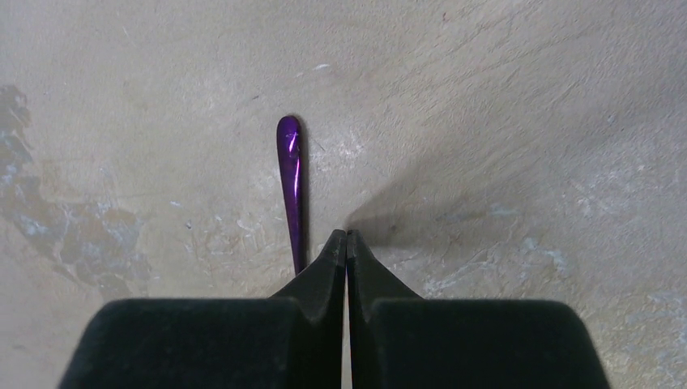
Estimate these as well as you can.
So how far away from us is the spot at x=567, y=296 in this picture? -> 135 millimetres, roughly.
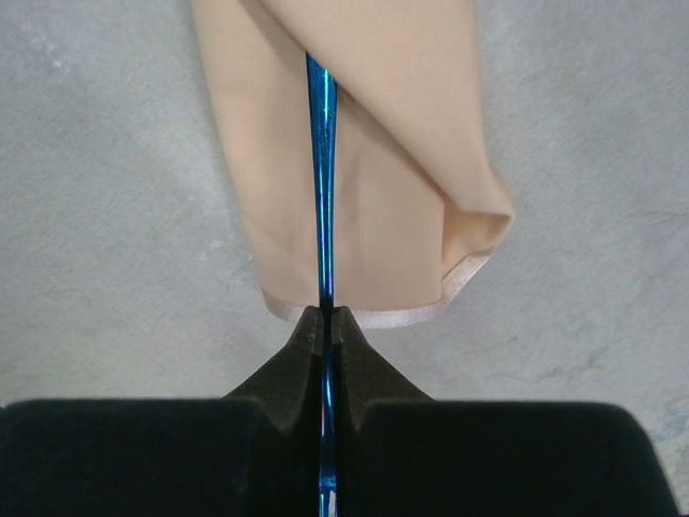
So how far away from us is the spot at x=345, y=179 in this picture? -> 163 millimetres, roughly.
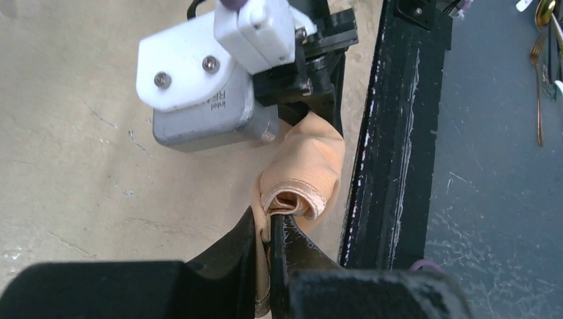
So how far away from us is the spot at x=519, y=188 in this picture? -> 447 millimetres, roughly.
